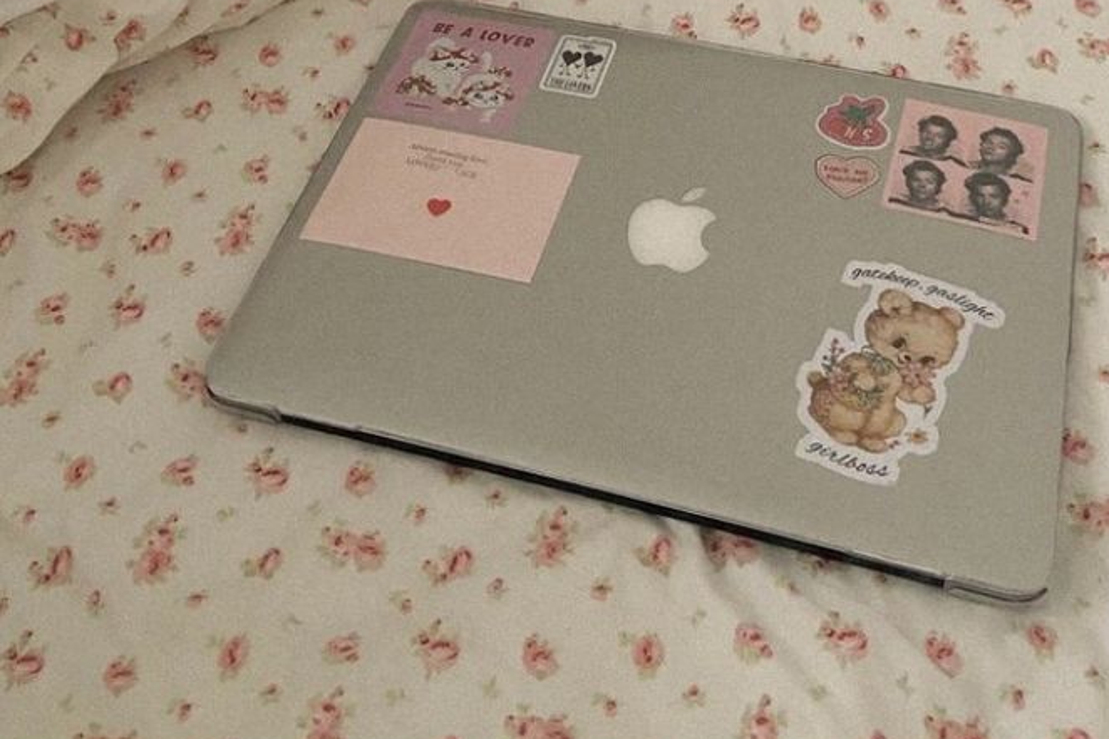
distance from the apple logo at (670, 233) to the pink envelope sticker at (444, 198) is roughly 9.8 centimeters
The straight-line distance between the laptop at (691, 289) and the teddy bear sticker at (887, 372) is 8.4 centimeters.
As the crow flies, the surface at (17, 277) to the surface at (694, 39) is 31.1 centimeters.
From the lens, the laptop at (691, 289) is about 76.3 centimeters away.
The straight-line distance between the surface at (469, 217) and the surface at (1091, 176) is 26.3 centimeters.
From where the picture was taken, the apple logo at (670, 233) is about 78.2 centimeters away.
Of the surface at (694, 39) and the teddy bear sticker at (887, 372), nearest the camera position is the teddy bear sticker at (887, 372).
